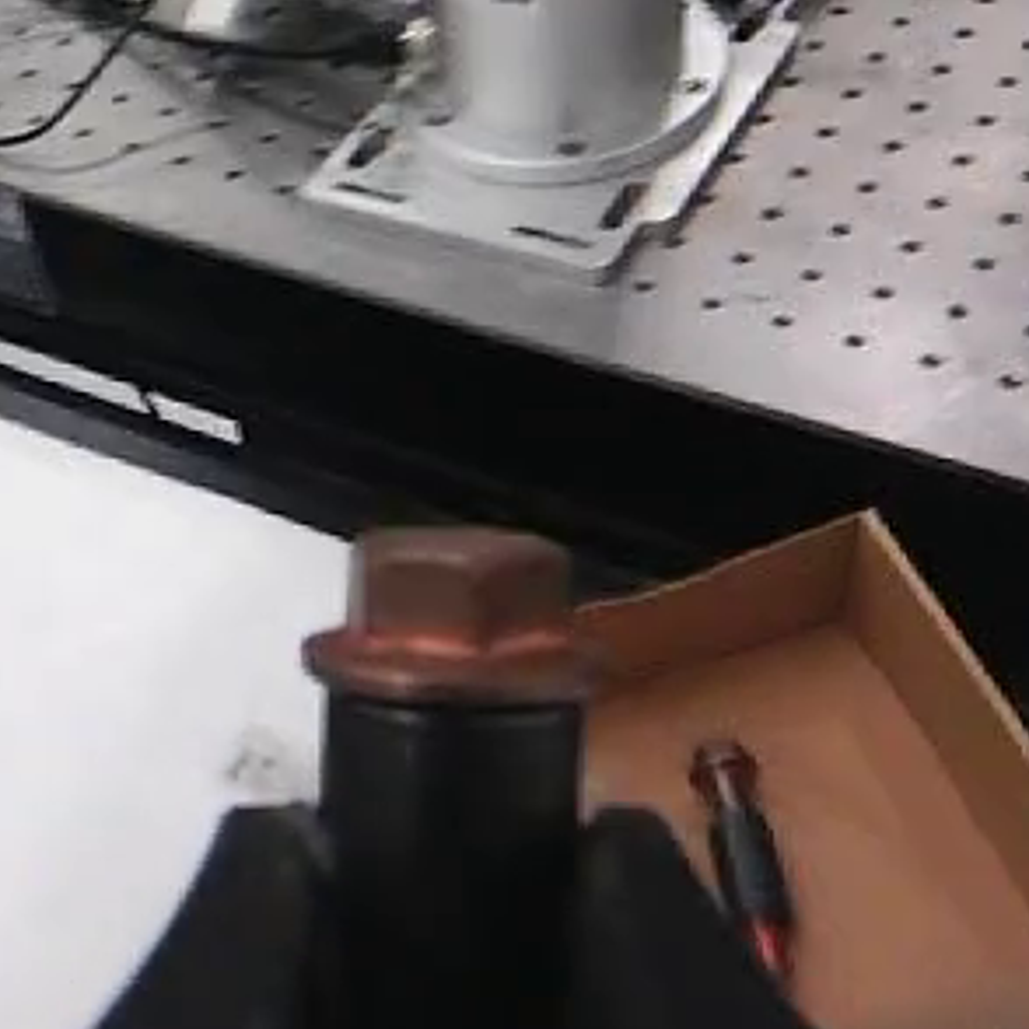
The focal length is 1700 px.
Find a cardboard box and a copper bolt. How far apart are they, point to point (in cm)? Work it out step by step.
Cardboard box: pixel (978, 925), depth ≈ 45.7 cm
Copper bolt: pixel (456, 603), depth ≈ 11.3 cm
Difference in the image plane ≈ 18.4 cm
Depth difference = 45.7 − 11.3 = 34.4 cm
Total distance = √(difference in the image plane² + depth difference²) = √(18.4² + 34.4²) = 39.0 cm
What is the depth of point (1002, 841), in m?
0.47
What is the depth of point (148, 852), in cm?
50.5
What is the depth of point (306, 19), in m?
0.66
